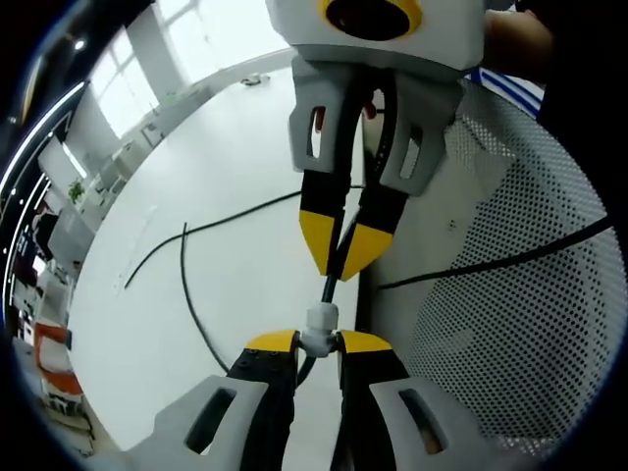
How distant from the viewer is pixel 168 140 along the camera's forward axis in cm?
88.8

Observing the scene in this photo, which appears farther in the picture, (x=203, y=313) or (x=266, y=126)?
(x=266, y=126)

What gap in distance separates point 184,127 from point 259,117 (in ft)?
2.242

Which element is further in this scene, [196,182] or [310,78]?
[196,182]

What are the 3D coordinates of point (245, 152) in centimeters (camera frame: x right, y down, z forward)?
(-19.2, -23.0, 50.9)

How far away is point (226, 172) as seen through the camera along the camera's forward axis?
475 mm

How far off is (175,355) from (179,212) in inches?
13.38

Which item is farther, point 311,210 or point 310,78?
point 311,210

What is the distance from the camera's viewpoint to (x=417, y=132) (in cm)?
8.0

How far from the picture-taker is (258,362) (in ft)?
0.247

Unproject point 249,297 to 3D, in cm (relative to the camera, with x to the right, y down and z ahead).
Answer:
(-9.6, 8.7, 27.8)

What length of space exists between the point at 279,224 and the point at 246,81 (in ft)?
4.412

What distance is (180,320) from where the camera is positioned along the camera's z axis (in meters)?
0.276

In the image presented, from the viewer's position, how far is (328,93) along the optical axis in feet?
0.274

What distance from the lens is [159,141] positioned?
216.4 cm

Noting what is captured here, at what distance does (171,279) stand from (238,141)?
44.7 centimetres

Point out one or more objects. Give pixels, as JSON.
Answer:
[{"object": "small white cable gland", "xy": [320, 327]}]

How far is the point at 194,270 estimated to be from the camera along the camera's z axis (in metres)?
0.325
